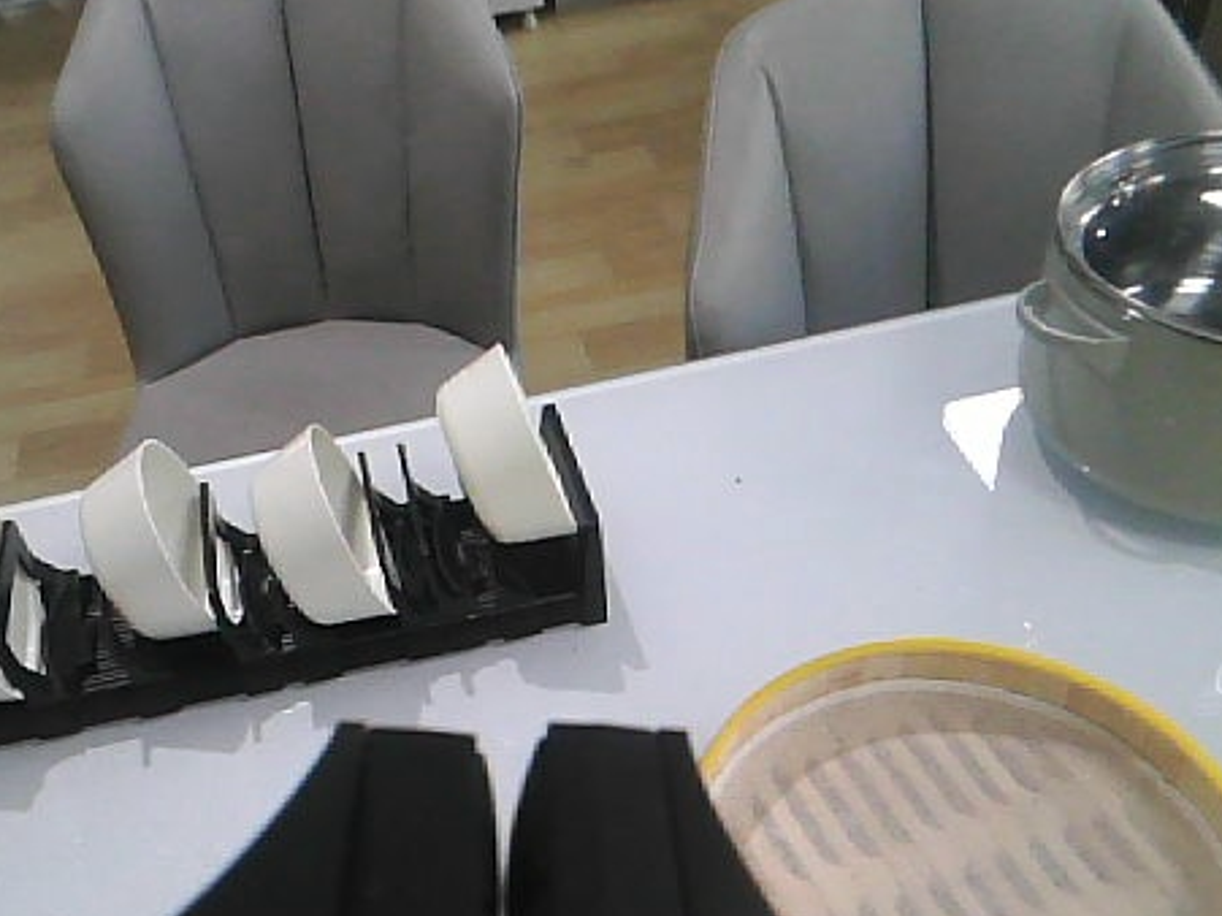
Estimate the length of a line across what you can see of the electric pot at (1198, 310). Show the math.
Physical span ≈ 23.6 cm
Edge pixels: (1193, 136), (1193, 518)
Apparent span = 518 - 136 = 382 px
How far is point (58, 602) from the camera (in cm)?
80.4
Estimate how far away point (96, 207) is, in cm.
142.4
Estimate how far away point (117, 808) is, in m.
0.721
